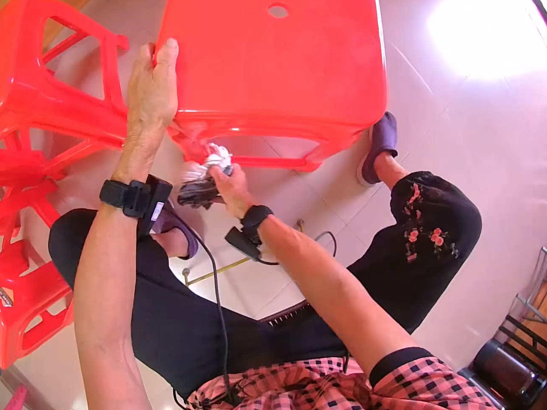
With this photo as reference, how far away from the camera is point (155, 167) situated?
64.2 cm

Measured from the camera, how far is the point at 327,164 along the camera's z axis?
2.414 feet

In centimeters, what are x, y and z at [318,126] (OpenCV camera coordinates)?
(5.7, -10.0, 32.1)

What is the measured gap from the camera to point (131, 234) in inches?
9.20

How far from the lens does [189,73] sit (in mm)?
250

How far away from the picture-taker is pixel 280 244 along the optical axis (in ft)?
1.273

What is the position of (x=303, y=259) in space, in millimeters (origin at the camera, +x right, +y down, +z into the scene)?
(41, 75, 353)

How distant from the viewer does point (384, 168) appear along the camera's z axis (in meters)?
0.636

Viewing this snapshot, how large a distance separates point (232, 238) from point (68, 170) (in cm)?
61.2

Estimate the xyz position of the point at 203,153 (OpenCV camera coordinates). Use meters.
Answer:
(-0.147, -0.107, 0.525)

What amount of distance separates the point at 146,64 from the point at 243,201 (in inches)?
10.90

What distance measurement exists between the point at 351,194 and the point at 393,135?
0.223m

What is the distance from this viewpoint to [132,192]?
22.5 centimetres

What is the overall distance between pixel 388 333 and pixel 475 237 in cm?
24.4

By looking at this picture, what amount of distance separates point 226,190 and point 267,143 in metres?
0.300

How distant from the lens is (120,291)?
207 mm

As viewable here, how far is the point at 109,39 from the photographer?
0.483 m
